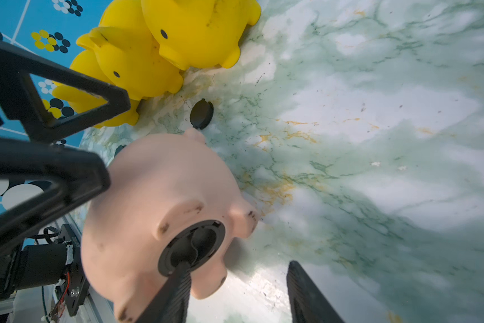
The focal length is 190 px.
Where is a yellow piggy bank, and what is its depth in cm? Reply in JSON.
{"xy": [195, 27], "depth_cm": 17.1}
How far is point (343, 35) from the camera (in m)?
0.156
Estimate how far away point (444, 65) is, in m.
0.114
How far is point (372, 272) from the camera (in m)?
0.109
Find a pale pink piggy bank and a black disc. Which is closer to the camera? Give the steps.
Pale pink piggy bank: at (171, 213), depth ≈ 8.9 cm
Black disc: at (201, 115), depth ≈ 22.4 cm
Compare the depths: 8.9 < 22.4
Closer to the camera: pale pink piggy bank
